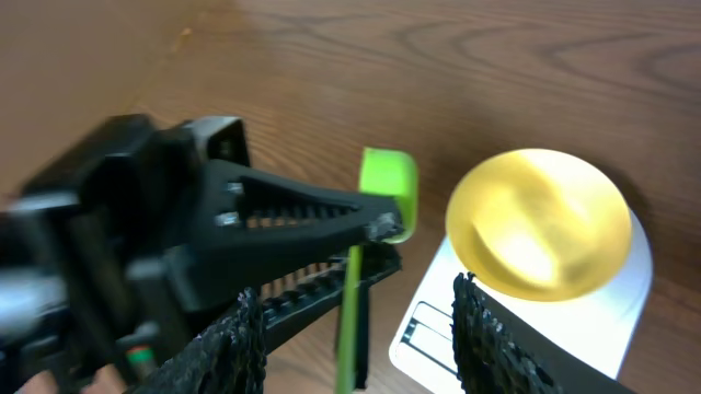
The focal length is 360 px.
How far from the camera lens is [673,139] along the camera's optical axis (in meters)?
0.316

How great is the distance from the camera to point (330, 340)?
358 mm

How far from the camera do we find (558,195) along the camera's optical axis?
0.903ft

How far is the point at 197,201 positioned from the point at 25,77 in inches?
28.51

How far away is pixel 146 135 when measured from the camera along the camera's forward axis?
0.369ft

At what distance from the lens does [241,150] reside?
0.194 metres

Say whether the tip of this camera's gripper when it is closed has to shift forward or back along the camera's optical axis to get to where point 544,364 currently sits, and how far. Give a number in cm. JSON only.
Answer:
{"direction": "back", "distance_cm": 3.5}

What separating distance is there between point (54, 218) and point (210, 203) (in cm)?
4.3

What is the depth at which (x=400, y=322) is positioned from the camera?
338 millimetres

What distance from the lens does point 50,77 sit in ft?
2.047

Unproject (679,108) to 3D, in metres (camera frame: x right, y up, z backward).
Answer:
(0.306, 0.080, -0.324)

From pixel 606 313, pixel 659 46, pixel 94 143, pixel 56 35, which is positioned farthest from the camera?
pixel 56 35

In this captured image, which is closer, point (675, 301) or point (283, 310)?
point (283, 310)

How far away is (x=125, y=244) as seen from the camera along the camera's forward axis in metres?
0.100

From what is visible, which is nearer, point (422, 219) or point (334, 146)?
point (422, 219)

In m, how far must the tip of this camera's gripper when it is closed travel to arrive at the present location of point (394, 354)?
0.246

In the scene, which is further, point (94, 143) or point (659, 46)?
point (659, 46)

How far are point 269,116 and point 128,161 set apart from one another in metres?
0.456

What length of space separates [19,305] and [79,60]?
0.743 m

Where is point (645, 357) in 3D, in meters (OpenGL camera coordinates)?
(0.222, -0.120, -0.261)

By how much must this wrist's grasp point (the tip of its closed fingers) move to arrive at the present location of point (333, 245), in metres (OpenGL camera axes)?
(-0.004, 0.018, -0.022)

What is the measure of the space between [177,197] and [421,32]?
18.30 inches

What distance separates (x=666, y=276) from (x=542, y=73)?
9.19 inches

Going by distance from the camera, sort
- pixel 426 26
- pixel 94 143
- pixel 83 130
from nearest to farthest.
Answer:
pixel 94 143, pixel 426 26, pixel 83 130

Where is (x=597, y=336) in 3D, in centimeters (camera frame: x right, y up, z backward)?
(18.1, -10.2, -25.5)

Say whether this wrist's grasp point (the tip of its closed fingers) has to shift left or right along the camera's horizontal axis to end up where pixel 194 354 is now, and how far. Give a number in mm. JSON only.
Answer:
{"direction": "left", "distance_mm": 30}

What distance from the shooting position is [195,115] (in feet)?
2.033
